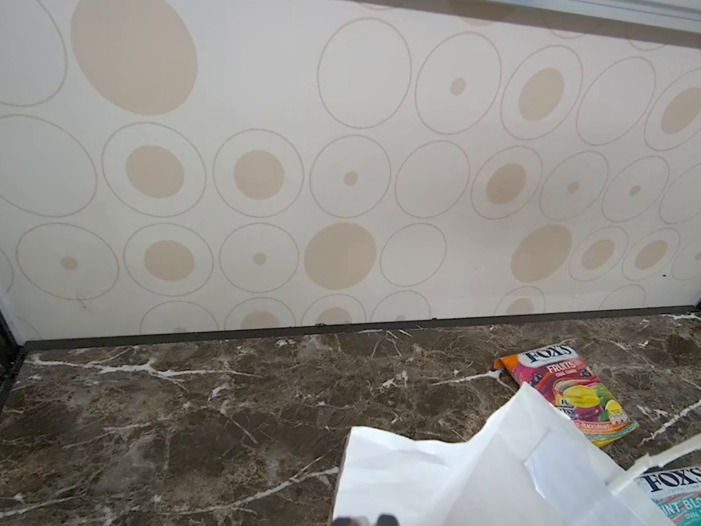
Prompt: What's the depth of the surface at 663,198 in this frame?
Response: About 0.661 m.

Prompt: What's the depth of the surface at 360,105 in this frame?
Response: About 0.489 m.

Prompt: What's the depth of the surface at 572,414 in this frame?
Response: About 0.513 m.

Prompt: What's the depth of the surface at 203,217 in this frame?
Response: About 0.524 m.

